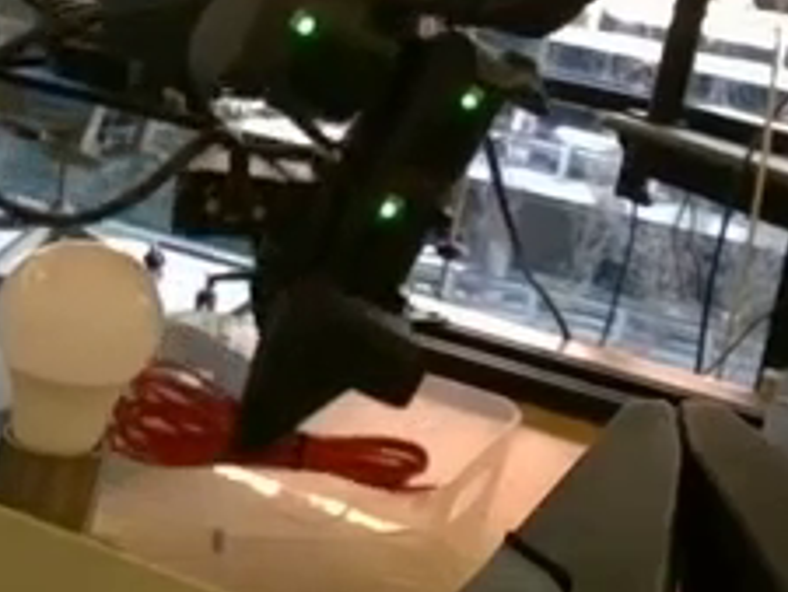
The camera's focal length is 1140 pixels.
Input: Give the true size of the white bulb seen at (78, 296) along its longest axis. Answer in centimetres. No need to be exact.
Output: approximately 8 centimetres
